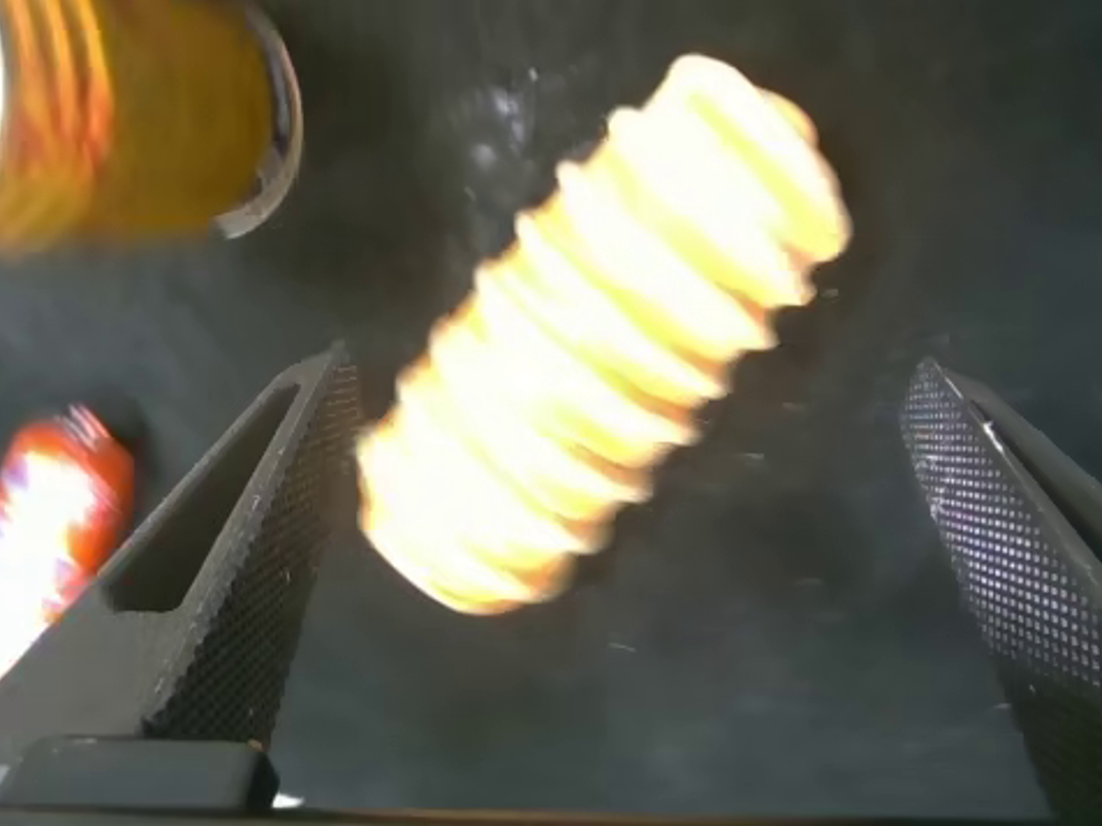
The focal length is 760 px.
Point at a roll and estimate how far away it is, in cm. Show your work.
Location: (605, 338)
Endpoints: (400, 575), (792, 103)
Size in the image = sqrt((792 - 400)^2 + (575 - 103)^2) = 614 px
Physical size ≈ 14.4 cm
Distance = focal length * physical size / size in the image = 760 * 14.4 / 614 = 17.8 cm
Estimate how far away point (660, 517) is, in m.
0.21
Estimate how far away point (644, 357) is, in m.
0.16
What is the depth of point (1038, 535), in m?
0.09
